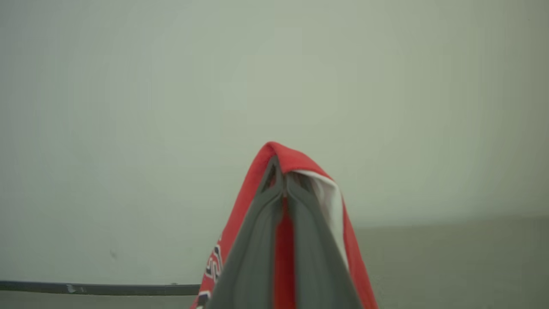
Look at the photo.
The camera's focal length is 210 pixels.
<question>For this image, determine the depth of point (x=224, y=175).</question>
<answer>Roughly 61.9 centimetres.</answer>
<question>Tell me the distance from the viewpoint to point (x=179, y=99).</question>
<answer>Somewhere near 55.8 centimetres.</answer>
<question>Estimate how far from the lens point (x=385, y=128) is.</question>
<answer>Estimated at 57.2 centimetres.</answer>
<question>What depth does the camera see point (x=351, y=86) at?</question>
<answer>54.1 centimetres.</answer>
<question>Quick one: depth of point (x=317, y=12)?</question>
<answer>Point (x=317, y=12) sits about 49.3 centimetres away.</answer>
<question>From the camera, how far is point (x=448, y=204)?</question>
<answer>64.1 centimetres.</answer>
